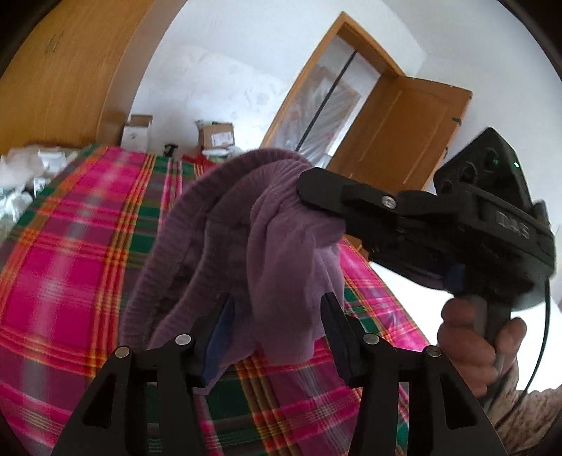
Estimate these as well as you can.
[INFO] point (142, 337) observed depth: 0.14m
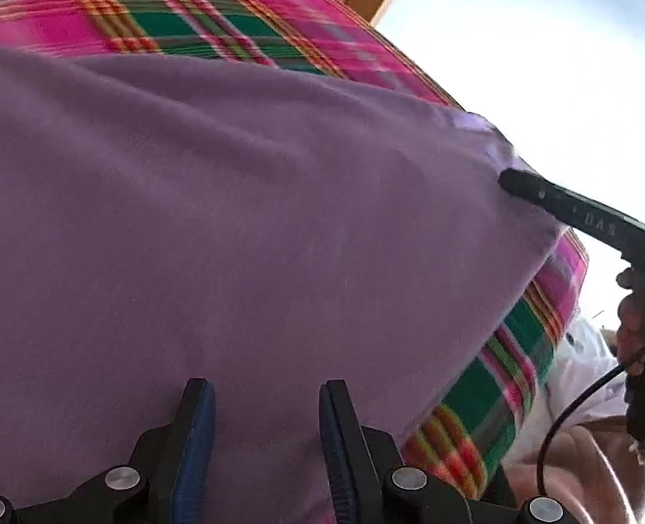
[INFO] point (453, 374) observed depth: 0.18m
